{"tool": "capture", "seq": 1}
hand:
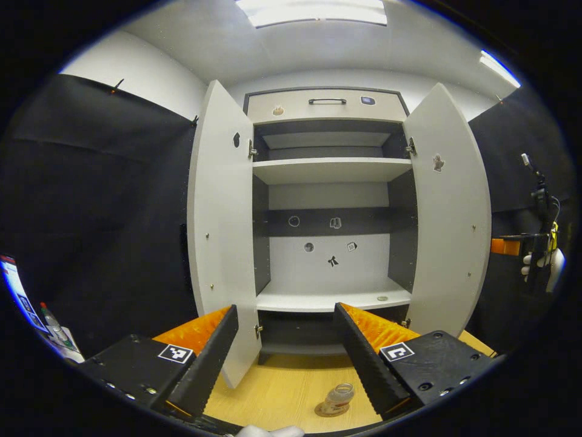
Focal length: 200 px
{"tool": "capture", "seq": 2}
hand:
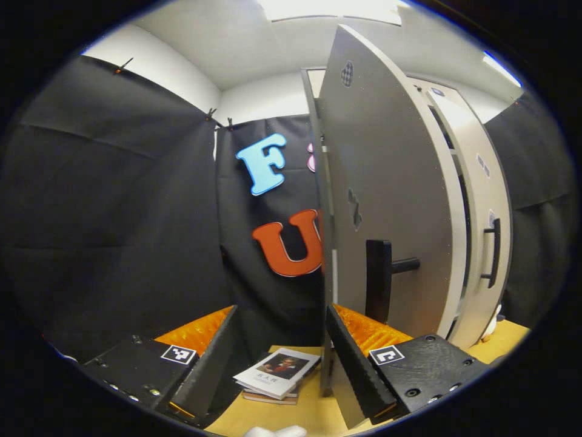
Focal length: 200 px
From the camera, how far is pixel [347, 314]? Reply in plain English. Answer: Measured from the camera, pixel [347, 314] is 12.5 centimetres away.
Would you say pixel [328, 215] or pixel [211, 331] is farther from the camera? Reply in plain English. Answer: When pixel [328, 215] and pixel [211, 331] are compared by camera distance, the farther is pixel [328, 215].
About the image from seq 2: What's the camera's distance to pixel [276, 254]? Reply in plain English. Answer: The distance between the lens and pixel [276, 254] is 97.4 centimetres.
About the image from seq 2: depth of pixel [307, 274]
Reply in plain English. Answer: Looking through the camera, pixel [307, 274] is about 95.2 centimetres away.
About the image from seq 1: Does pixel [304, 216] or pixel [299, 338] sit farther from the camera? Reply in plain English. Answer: Given pixel [304, 216] and pixel [299, 338], the farther one from the lens is pixel [304, 216].
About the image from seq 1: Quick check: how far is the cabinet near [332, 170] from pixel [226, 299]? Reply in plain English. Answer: In the real scene, the cabinet near [332, 170] and pixel [226, 299] are separated by 47.3 centimetres, point to point.
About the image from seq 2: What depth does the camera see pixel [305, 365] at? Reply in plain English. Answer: The camera depth at pixel [305, 365] is 50.9 centimetres.
